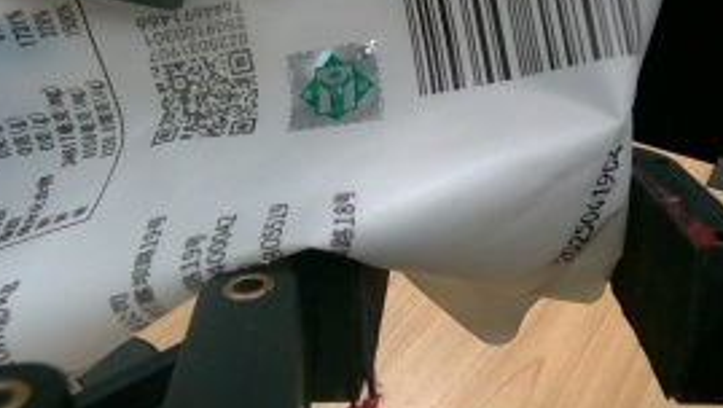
est. distance the point at column 208, row 49 to the pouch at pixel column 409, row 106 - 28 mm
the point at column 512, row 390 / the point at column 167, row 44 distance - 196 mm
distance from camera to the pouch at pixel column 409, row 106 - 75 mm
camera depth of the point at column 208, row 49 - 79 mm
range to the point at column 512, row 390 - 229 mm
3D distance between the point at column 17, row 157 and the point at column 466, row 267 - 61 mm
